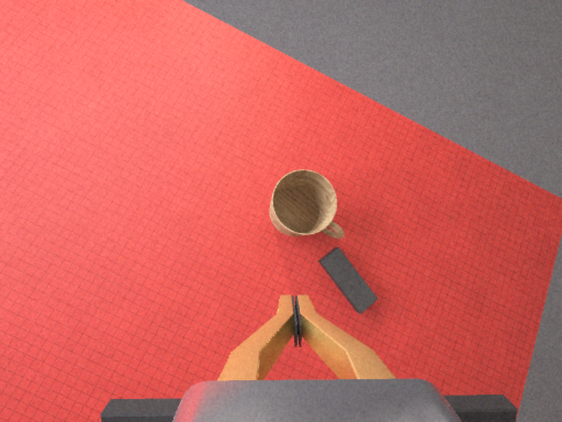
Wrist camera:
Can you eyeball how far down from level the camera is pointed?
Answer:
Approximately 79°
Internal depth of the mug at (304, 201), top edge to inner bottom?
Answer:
Approximately 8 cm
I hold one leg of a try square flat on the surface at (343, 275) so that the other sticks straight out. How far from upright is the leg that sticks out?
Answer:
Approximately 0°
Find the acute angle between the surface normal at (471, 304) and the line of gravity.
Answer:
Approximately 0°
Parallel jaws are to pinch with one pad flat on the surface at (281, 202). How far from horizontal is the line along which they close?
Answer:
Approximately 90°
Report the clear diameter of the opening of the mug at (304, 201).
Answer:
Approximately 9 cm
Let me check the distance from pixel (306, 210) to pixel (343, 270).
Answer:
Approximately 11 cm
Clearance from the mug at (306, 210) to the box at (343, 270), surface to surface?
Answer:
Approximately 2 cm
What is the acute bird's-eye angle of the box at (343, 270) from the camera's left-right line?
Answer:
Approximately 53°
